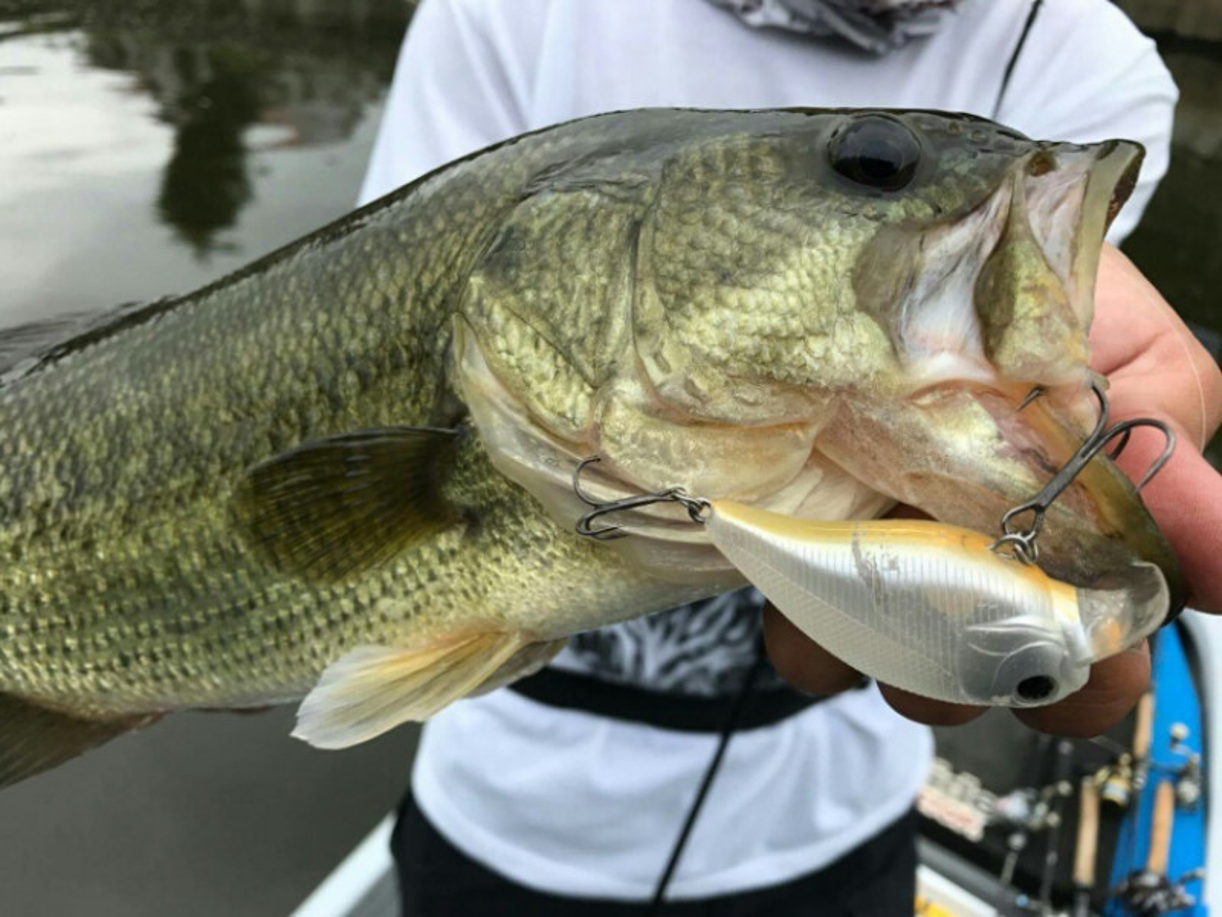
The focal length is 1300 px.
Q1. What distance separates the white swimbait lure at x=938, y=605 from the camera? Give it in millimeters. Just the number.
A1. 188

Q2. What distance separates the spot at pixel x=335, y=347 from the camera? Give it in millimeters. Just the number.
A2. 261

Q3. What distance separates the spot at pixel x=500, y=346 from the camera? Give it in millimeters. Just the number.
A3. 237

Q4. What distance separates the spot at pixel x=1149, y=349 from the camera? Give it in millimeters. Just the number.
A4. 245

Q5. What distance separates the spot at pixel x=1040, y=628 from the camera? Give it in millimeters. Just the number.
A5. 184

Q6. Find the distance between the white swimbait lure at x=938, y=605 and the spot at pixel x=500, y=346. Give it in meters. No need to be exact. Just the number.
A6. 0.09

